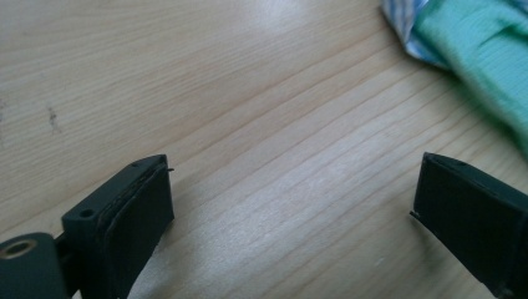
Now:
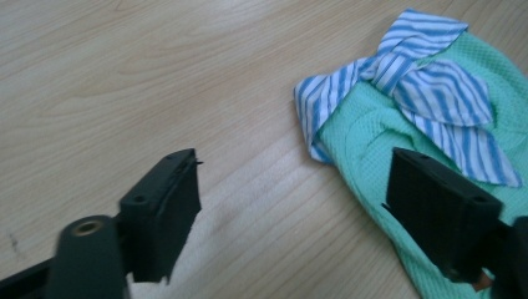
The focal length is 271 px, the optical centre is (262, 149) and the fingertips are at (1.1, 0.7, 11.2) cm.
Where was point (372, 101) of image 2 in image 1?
[482, 1]
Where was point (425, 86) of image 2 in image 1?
out of view
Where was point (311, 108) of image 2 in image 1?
out of view
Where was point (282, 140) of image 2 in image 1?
[362, 43]
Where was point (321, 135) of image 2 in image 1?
[421, 25]
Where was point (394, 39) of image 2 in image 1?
out of view
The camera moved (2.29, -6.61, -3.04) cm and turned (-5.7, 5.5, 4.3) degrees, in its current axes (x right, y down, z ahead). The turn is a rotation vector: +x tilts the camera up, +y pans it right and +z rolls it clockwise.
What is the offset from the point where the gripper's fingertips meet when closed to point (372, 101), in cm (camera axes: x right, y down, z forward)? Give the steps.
Match in image 1: (482, 1)
Lens distortion: small
Corrected for the turn = (482, 1) rotated by (5.7, -5.5, -4.3) degrees = (441, -40)
Parallax in y = -40 - 101 = -141 px
Pixels from centre = -40 - 149 = -189 px
Depth = (focal length * move down - pixels from centre * move ahead) / parallax = (271 * (-6.61) - (-189) * (-3.04)) / (-141) = (-1791.31 - 574.56) / (-141) = -2365.87 / (-141) = 16.8 cm
Right of the camera = (x - centre x) * depth / focal length = (372 - 262) * 16.8 / 271 = 6.8 cm
Down from the camera = (y - centre y) * depth / focal length = (101 - 149) * 16.8 / 271 = -3.0 cm
From the fingertips = (right, down, depth) - fingertips = (6.8, -3.0, 16.8) - (1.1, 0.7, 11.2) = (5.7, -3.7, 5.6) cm
Between the fingers? no
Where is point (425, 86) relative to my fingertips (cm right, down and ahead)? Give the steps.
Match in image 1: out of view, so can't triangulate
Depth: about 15.6 cm
Right of the camera = (x - centre x) * depth / focal length = (425 - 262) * 15.6 / 271 = 9.4 cm
Down from the camera = (y - centre y) * depth / focal length = (86 - 149) * 15.6 / 271 = -3.6 cm
From the fingertips = (right, down, depth) - fingertips = (9.4, -3.6, 15.6) - (1.1, 0.7, 11.2) = (8.3, -4.3, 4.4) cm
Between the fingers? no
